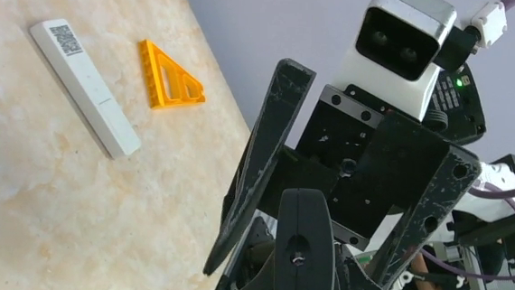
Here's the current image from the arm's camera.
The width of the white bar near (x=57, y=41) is 3.7 cm.
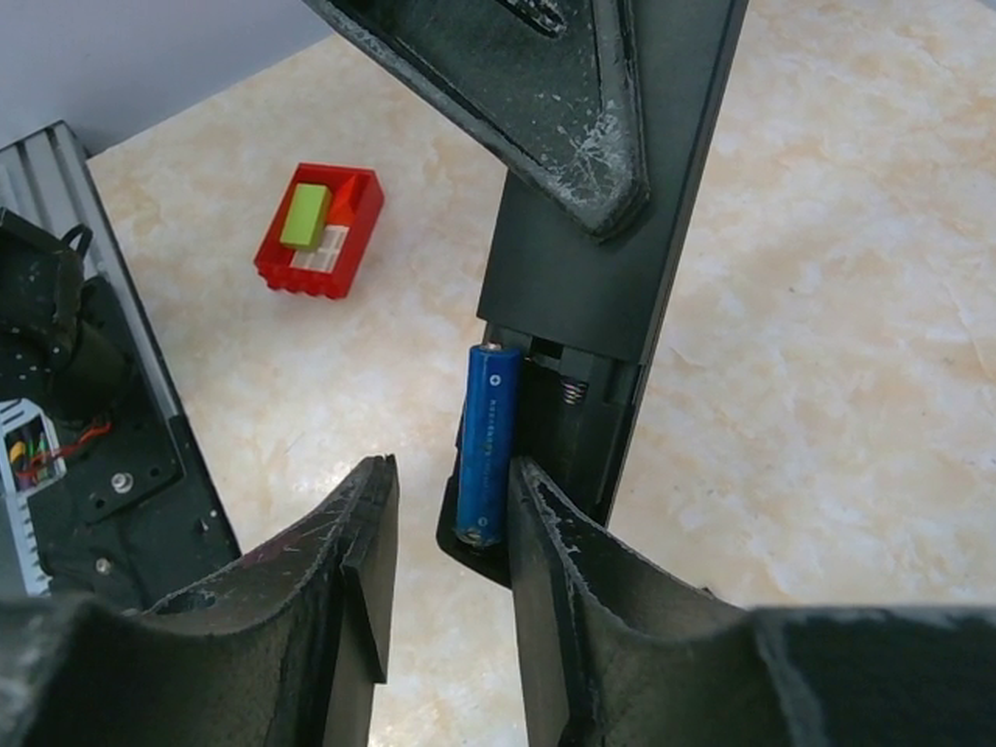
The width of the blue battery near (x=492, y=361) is 1.1 cm.
